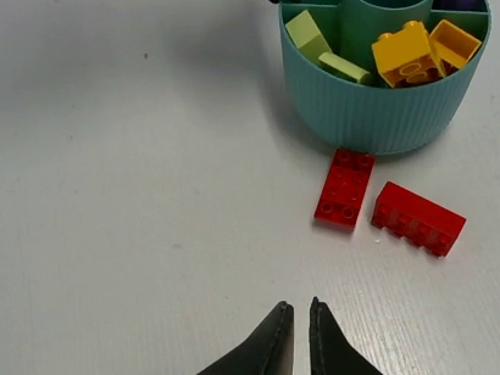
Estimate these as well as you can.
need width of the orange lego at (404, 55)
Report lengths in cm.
3.4 cm

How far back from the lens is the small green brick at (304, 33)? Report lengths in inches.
12.8 in

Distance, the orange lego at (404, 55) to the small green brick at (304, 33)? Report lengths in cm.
7.8 cm

